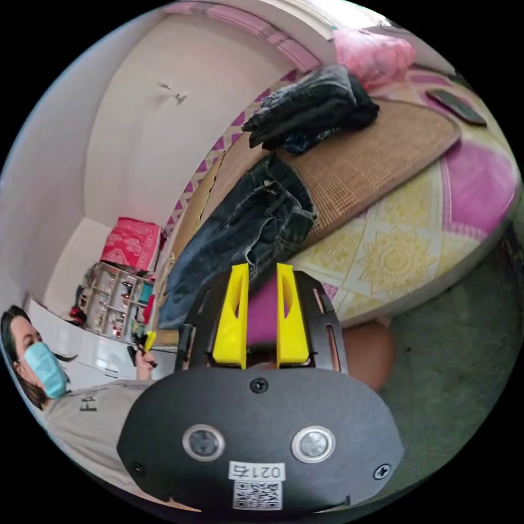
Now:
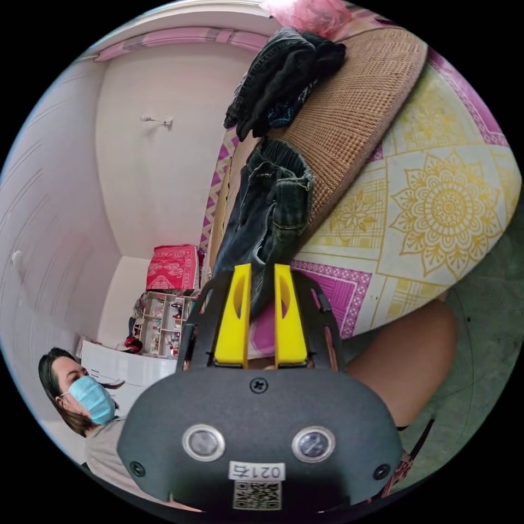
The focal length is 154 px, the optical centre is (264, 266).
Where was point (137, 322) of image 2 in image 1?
[84, 293]
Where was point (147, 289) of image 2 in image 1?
[101, 260]
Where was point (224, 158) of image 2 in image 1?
[217, 149]
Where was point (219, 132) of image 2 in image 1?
[225, 124]
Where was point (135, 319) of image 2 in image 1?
[83, 289]
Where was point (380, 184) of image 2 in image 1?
[358, 234]
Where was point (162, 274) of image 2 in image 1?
[120, 247]
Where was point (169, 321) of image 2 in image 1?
[116, 299]
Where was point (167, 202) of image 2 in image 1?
[148, 174]
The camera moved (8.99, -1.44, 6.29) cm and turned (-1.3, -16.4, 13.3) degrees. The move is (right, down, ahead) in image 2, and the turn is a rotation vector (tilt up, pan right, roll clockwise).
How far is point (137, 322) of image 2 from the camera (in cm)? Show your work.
Match in image 1: (84, 293)
Lens distortion: too large to triangulate
Depth by eye ≈ 286.1 cm
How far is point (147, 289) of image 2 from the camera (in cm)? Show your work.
Match in image 1: (101, 260)
Lens distortion: too large to triangulate
Depth by eye ≈ 323.9 cm
